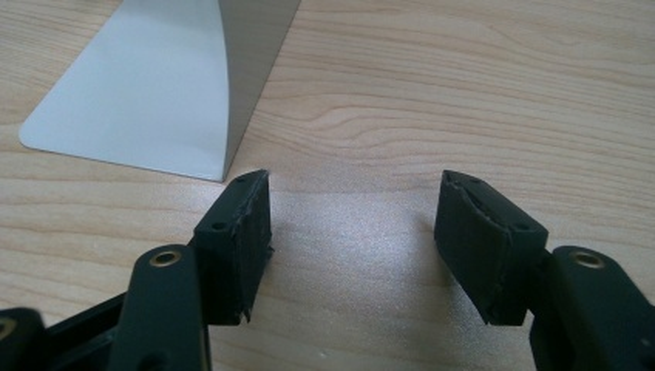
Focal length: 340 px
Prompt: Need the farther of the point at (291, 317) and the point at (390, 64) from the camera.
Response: the point at (390, 64)

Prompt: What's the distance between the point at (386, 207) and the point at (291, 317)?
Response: 5 centimetres

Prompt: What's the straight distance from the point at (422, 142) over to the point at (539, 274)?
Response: 7 centimetres

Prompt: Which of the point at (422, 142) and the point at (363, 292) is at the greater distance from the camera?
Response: the point at (422, 142)

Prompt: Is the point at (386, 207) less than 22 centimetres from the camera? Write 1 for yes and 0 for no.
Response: 1

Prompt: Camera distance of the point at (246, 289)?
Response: 7 centimetres

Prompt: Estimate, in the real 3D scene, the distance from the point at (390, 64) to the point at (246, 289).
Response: 12 centimetres

